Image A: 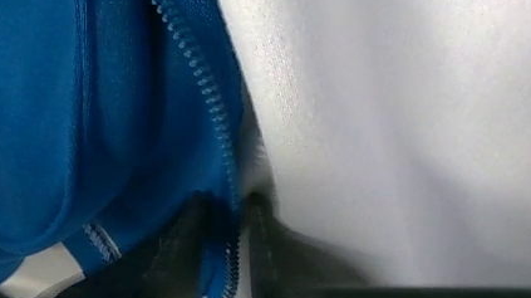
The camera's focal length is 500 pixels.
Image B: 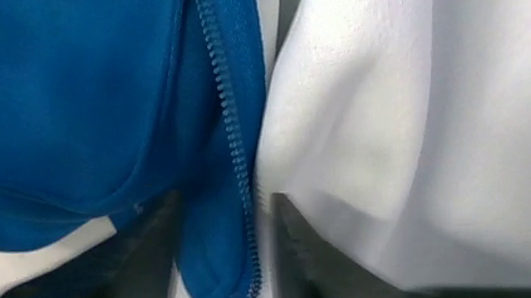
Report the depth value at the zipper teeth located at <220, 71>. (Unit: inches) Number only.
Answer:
5.5
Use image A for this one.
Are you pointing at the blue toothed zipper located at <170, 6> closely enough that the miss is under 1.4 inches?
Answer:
no
